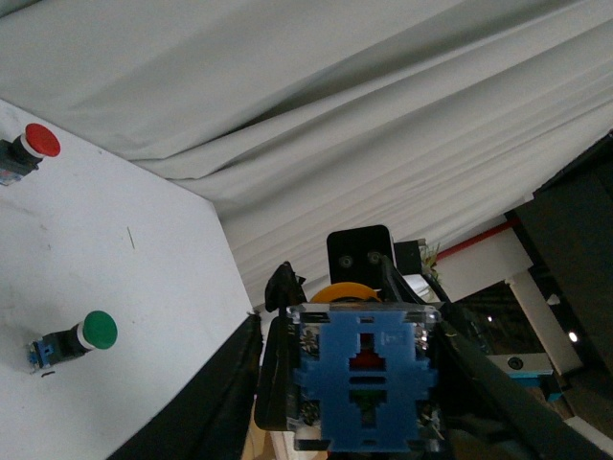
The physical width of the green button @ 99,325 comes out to 0.031 m.
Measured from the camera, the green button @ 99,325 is 0.356 m away.
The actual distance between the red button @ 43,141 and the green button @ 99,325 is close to 0.202 m.
